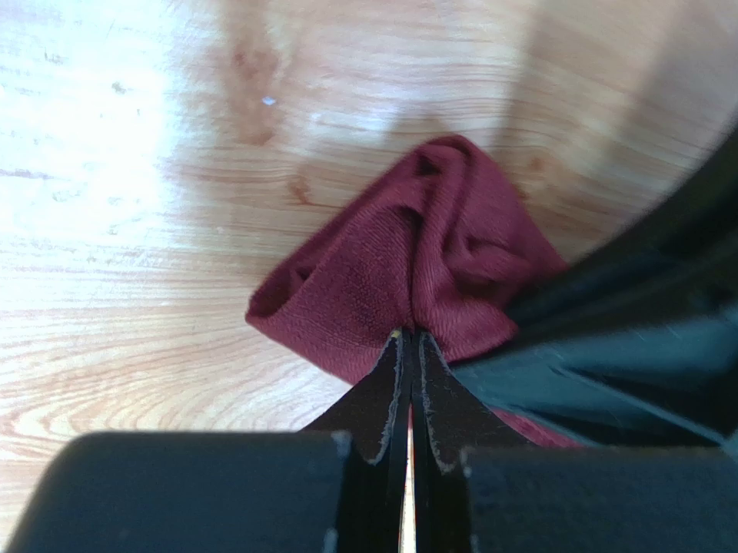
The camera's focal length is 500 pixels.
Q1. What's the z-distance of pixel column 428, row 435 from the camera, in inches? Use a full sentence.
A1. The camera is separated from pixel column 428, row 435 by 3.0 inches.

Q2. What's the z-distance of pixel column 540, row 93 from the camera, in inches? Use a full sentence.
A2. The camera is separated from pixel column 540, row 93 by 6.0 inches.

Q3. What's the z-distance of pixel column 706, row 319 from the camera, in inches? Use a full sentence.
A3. The camera is separated from pixel column 706, row 319 by 4.3 inches.

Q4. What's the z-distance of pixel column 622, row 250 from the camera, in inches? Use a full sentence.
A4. The camera is separated from pixel column 622, row 250 by 5.5 inches.

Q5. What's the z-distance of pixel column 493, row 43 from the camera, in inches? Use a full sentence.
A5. The camera is separated from pixel column 493, row 43 by 5.5 inches.

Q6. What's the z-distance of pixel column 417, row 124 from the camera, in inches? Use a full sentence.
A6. The camera is separated from pixel column 417, row 124 by 5.8 inches.

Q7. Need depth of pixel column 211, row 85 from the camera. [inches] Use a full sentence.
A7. In camera coordinates, pixel column 211, row 85 has a depth of 5.1 inches.

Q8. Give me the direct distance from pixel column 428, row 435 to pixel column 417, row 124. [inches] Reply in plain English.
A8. Straight-line distance, pixel column 428, row 435 to pixel column 417, row 124: 3.9 inches.

